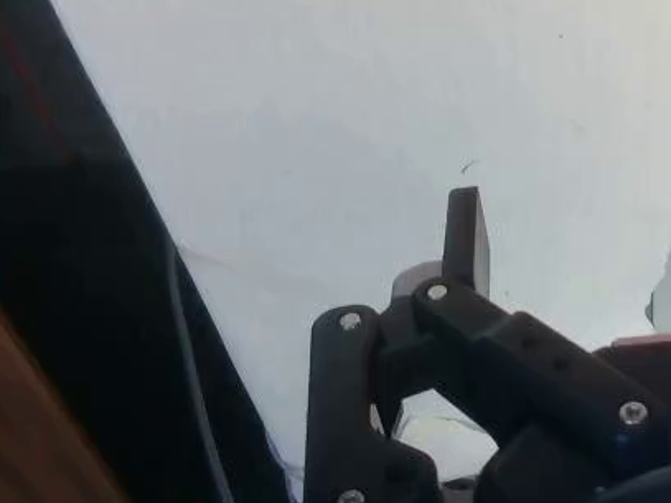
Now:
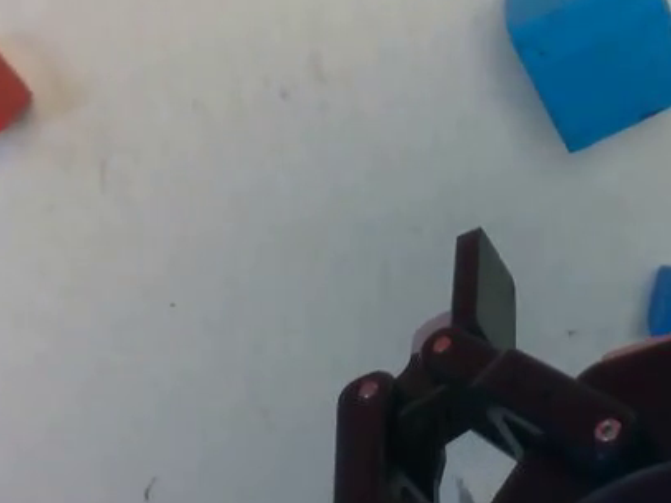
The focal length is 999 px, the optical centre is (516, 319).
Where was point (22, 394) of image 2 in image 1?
[417, 76]
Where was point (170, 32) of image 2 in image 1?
out of view
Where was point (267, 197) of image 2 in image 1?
out of view
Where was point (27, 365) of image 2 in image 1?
[432, 55]
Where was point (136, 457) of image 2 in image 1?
[471, 141]
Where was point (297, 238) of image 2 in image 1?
out of view
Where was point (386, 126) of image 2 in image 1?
out of view
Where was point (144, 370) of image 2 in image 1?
[513, 79]
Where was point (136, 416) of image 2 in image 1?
[488, 111]
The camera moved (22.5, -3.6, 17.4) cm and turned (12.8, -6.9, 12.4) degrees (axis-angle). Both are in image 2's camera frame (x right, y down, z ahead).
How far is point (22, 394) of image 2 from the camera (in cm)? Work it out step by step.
Same point in image 1: (417, 76)
Lens distortion: small
Without the rotation = (417, 76) rotated by (-12.8, 6.9, -12.4) degrees = (514, 316)
Shift in x = 514 - 22 = 492 px
Pixels from centre = 514 - 516 = -2 px
Depth = (focal length × move right - pixels from centre × move ahead) / shift = (999 × 22.5 - (-2) × 17.4) / 492 = (22477.5 - (-34.8)) / 492 = 22512.3 / 492 = 45.8 cm
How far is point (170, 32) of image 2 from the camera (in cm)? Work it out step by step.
Same point in image 1: out of view, so can't triangulate
Estimated depth ≈ 36.8 cm
